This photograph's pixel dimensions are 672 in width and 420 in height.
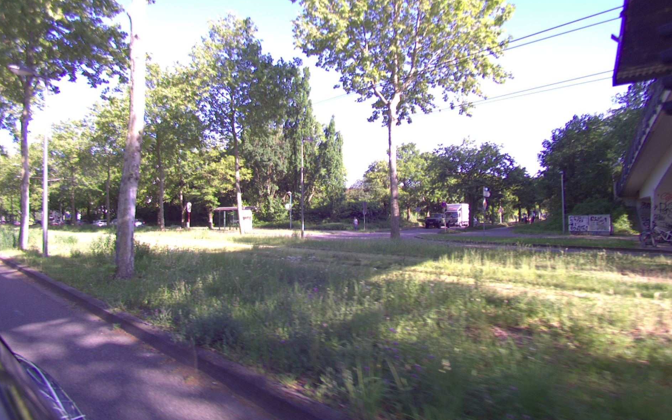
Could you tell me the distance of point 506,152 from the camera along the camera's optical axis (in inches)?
1566

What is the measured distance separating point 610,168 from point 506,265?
32980mm

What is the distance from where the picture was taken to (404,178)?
5405 centimetres

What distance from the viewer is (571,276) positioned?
7244 mm

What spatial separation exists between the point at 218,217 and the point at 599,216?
47.7m

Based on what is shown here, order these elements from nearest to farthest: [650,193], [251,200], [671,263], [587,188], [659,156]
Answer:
[671,263]
[659,156]
[650,193]
[587,188]
[251,200]

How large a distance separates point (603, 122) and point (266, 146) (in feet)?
122

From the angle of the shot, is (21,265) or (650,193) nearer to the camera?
(21,265)

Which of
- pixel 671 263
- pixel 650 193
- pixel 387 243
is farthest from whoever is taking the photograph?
pixel 650 193

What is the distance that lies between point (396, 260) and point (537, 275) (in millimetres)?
3373

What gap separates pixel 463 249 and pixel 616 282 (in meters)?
6.72

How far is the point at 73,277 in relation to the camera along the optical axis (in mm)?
7468

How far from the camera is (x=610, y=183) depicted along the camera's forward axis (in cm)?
3311

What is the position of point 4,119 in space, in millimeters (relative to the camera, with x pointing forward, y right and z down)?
(34732, -32956, -8760)

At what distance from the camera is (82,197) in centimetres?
7286

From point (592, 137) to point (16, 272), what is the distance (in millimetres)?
41134

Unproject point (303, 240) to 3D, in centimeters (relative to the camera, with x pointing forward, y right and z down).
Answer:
(1729, -158, 145)

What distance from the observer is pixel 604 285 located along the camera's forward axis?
21.4 feet

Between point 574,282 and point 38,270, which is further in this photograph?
point 38,270

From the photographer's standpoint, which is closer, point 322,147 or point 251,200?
point 322,147

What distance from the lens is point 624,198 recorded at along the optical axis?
32094mm

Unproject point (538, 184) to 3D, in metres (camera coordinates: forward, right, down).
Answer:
(35.00, 19.85, -2.40)

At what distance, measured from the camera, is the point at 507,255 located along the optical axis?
11.2m
